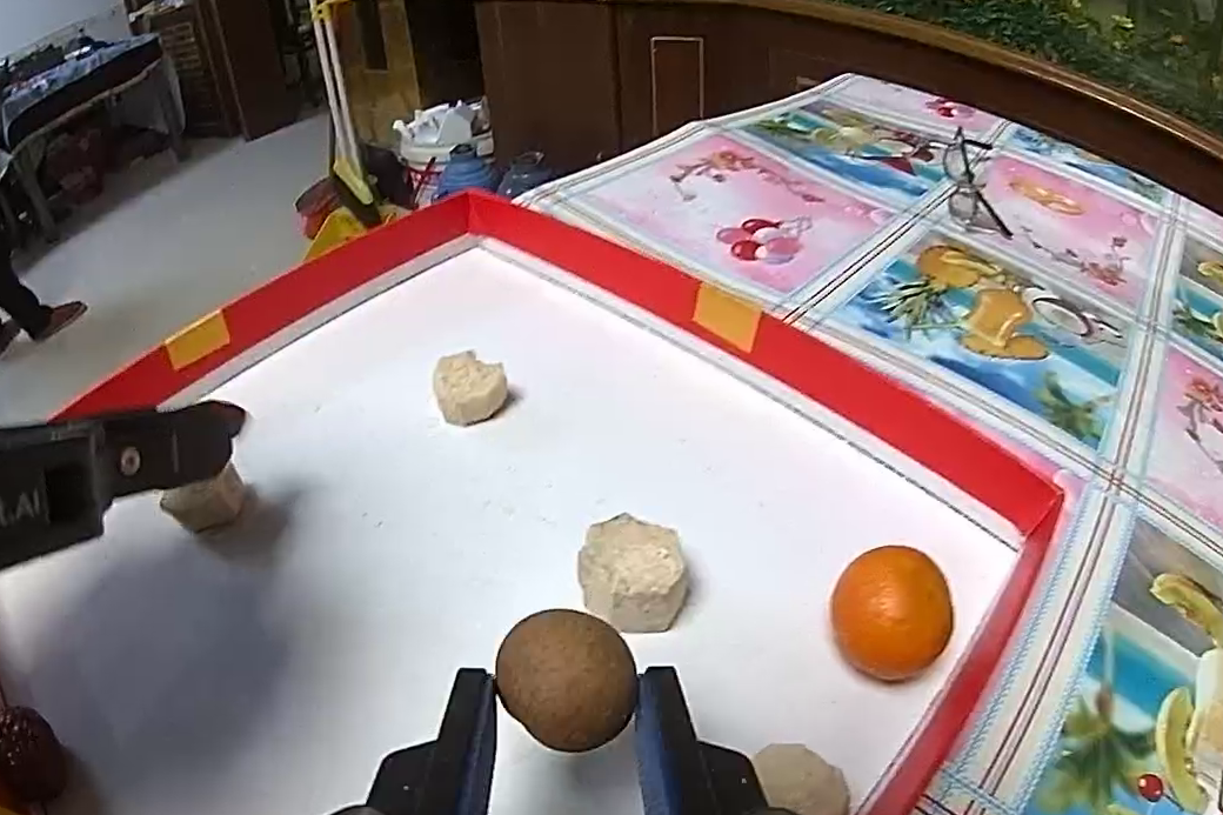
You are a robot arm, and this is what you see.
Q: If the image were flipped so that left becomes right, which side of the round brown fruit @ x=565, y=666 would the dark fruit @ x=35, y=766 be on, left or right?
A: Right
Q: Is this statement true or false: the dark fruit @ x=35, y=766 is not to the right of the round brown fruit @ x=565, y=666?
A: True
